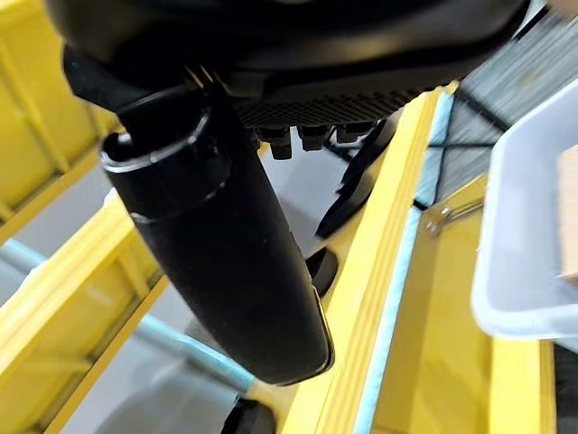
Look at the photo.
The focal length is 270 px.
the point at 275,217 camera range (centimetres) ... 6.5
the point at 471,394 depth estimate (centimetres) ... 62.2
the point at 252,342 depth (from camera) (centimetres) ... 7.3
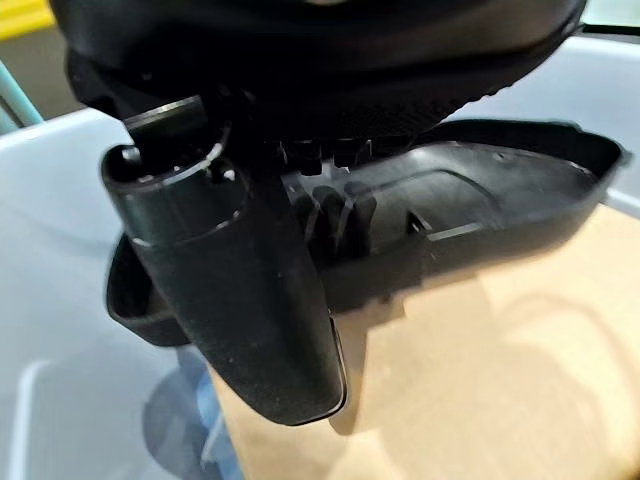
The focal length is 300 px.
the point at 593,423 camera range (centimetres) ... 11.0
the point at 18,440 depth estimate (centimetres) ... 16.8
the point at 578,354 depth (from camera) (centimetres) ... 12.8
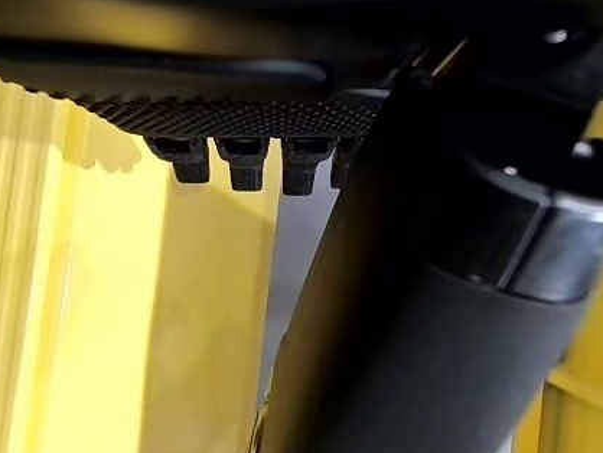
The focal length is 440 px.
the point at 13,120 camera range (centimetres) ... 20.3
the point at 306,370 depth estimate (centimetres) ... 7.4
the point at 517,283 depth (from camera) (centimetres) ... 5.8
